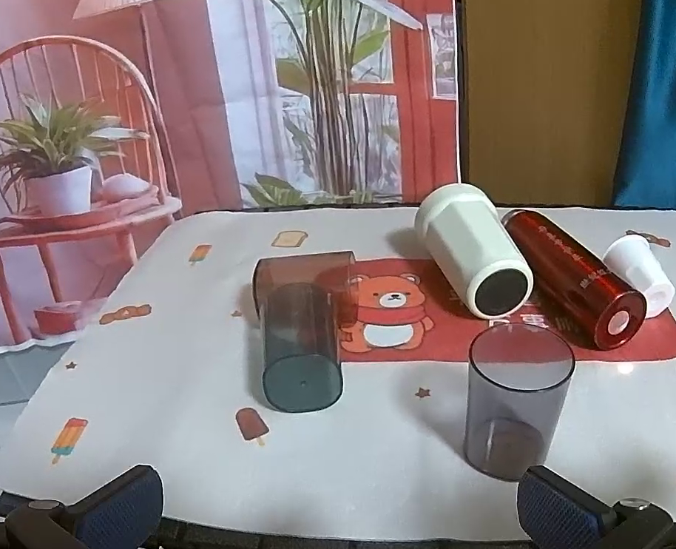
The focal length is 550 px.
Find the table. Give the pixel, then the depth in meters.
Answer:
(171, 416), 0.440 meters

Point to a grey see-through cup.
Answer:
[518, 402]

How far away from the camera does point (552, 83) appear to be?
75.1 centimetres

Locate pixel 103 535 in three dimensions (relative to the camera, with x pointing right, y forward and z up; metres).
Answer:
(-0.049, 0.099, -0.053)

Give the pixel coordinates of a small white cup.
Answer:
(640, 276)

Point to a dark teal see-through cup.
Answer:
(300, 350)

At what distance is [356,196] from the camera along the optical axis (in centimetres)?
97.5

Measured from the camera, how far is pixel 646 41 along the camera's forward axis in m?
0.585

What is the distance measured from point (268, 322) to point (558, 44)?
59.6cm

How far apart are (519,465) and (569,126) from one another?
59.2cm

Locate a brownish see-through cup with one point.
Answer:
(308, 276)

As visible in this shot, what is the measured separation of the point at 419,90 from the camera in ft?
2.899

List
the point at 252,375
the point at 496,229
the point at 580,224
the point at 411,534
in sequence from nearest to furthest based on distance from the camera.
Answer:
1. the point at 411,534
2. the point at 252,375
3. the point at 496,229
4. the point at 580,224

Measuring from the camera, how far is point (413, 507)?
0.346 meters

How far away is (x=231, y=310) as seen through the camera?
0.573 meters

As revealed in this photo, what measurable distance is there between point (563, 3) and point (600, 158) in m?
0.237

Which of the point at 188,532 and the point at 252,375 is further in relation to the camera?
the point at 252,375

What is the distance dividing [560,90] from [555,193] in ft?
0.557

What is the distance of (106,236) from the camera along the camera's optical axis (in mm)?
973

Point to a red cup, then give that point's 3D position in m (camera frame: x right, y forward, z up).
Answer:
(578,291), at (0.220, 0.473, -0.011)

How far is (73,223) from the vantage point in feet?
3.125

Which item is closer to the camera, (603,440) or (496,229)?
(603,440)

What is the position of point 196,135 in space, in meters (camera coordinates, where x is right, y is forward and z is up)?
(-0.240, 0.905, 0.241)
